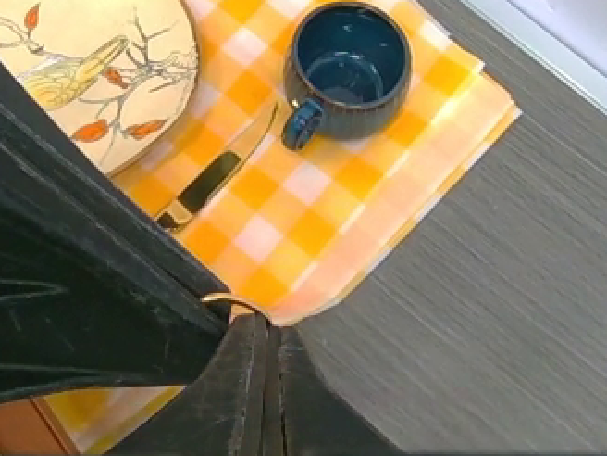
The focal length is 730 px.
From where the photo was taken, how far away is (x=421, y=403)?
0.476m

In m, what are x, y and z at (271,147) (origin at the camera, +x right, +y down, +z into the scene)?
(-0.023, -0.056, 0.512)

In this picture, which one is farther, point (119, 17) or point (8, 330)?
point (119, 17)

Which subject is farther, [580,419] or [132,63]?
[132,63]

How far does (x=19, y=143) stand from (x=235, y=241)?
1.221ft

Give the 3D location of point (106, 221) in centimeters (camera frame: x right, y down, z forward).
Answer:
(-3.6, -0.1, 13.1)

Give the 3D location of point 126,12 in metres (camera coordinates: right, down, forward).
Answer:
(-0.129, -0.156, 0.526)

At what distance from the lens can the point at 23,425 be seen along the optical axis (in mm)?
250

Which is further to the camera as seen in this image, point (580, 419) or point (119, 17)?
point (119, 17)

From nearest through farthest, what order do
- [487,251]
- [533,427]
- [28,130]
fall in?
[28,130] → [533,427] → [487,251]

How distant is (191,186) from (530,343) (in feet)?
0.834

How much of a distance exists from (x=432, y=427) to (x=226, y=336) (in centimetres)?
36.8

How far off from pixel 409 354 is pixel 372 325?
1.23 inches

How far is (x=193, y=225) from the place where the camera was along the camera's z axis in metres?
0.494

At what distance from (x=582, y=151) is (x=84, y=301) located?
1.556 feet

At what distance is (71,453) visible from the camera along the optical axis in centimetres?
25.4

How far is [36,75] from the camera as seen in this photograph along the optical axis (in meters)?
0.510

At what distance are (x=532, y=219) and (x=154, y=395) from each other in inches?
11.21

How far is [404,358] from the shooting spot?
48.3 cm

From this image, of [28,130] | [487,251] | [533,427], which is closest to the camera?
[28,130]

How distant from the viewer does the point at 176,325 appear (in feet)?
0.445

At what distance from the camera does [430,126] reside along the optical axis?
0.523m

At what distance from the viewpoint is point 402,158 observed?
0.515 m
